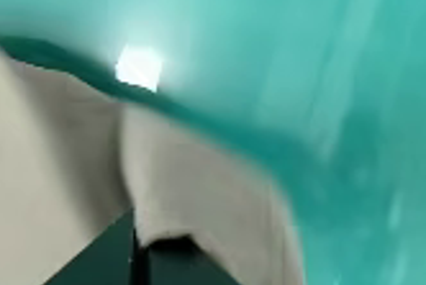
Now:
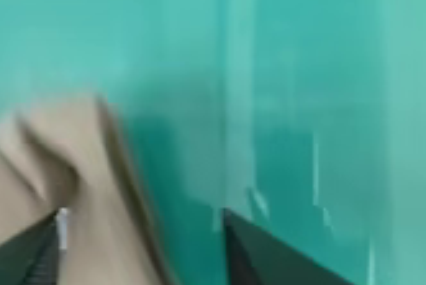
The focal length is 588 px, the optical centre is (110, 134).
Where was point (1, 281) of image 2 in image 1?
on the gripper
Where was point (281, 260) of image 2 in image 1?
on the gripper
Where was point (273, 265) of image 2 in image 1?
on the gripper
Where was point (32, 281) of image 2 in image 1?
on the gripper
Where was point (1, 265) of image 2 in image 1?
on the gripper
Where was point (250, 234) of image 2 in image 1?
on the gripper
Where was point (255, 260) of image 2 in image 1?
on the gripper
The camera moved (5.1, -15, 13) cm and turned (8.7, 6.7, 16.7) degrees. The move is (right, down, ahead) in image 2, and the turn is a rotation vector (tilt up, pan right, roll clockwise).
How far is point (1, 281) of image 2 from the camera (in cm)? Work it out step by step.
In image 1: it moves with the camera, so can't triangulate
Depth by eye ≈ 12.0 cm
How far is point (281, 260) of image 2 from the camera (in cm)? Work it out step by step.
In image 1: it moves with the camera, so can't triangulate
Depth by eye ≈ 13.1 cm
